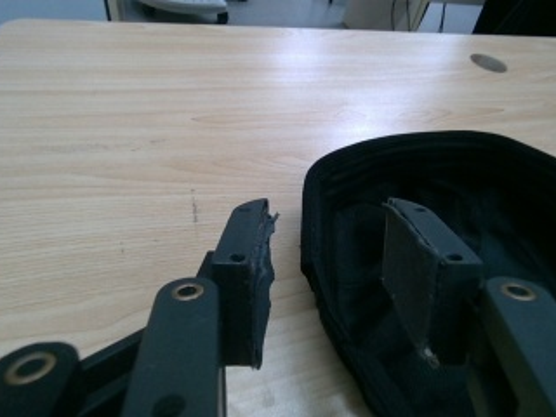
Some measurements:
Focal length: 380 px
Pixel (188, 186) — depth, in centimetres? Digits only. 25.5
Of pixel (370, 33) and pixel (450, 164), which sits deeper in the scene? pixel (370, 33)
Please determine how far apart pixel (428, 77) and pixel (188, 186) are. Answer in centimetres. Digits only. 31.2
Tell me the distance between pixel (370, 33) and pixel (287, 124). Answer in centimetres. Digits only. 25.0
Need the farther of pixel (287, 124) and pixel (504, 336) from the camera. pixel (287, 124)
